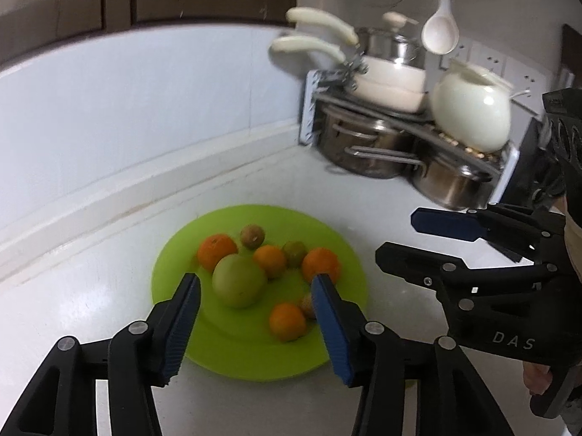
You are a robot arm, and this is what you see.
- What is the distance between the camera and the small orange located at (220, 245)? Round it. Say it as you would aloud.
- Twenty-six centimetres
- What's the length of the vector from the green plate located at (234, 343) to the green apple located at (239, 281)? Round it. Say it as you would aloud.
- Six centimetres
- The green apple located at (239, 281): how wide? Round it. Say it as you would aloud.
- Five centimetres
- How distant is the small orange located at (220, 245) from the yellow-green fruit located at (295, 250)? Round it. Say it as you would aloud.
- Eight centimetres
